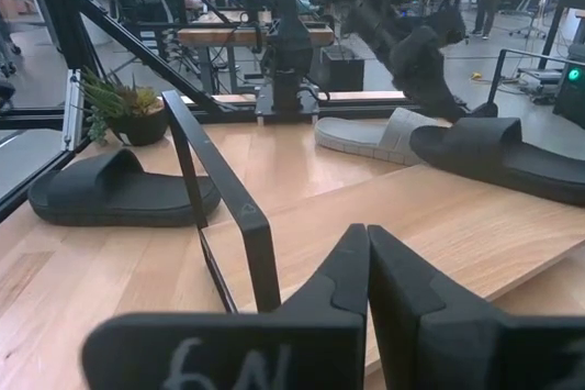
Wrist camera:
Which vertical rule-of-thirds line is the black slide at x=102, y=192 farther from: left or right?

Right

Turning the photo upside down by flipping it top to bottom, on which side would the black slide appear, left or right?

Left

